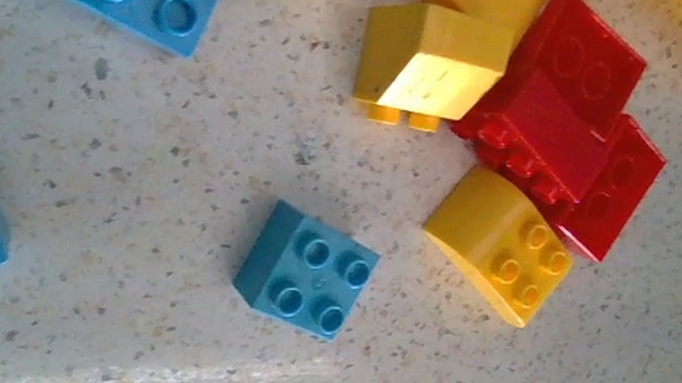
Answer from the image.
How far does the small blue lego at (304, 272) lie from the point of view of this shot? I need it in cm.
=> 17.7 cm
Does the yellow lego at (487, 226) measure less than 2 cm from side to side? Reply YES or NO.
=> NO
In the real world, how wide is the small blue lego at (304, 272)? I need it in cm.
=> 3.5 cm
